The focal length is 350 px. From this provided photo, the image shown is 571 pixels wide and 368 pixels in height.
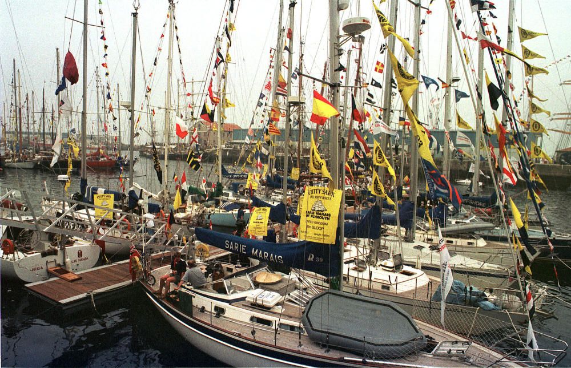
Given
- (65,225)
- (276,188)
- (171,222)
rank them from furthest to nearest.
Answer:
1. (276,188)
2. (65,225)
3. (171,222)

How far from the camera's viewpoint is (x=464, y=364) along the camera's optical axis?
7.84 meters

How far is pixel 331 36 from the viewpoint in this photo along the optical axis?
909 cm

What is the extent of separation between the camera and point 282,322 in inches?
381

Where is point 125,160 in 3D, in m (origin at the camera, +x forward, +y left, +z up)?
(56.94, 25.77, 3.87)

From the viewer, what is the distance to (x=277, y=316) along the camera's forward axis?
9.97 metres

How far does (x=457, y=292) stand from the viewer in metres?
11.8

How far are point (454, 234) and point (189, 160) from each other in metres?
16.3

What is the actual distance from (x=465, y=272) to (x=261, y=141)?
634 inches

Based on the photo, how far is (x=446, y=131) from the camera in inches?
925

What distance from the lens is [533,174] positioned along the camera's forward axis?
14.7 meters

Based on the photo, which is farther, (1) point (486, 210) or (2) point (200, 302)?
(1) point (486, 210)

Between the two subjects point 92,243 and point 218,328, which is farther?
point 92,243

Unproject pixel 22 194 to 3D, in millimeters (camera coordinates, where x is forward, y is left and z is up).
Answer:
(14680, 10945, -428)

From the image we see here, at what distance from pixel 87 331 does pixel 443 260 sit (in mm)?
12043

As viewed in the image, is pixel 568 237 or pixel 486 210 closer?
pixel 568 237

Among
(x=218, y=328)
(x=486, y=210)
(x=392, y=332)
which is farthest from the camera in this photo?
(x=486, y=210)

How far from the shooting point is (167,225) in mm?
17703

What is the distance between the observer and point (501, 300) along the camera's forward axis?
38.5ft

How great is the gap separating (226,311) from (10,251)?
35.2ft

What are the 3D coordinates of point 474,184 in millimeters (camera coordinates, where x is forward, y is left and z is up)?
(28594, -15300, -46)

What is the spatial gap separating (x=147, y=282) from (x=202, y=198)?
658 inches

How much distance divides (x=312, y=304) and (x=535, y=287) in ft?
31.7
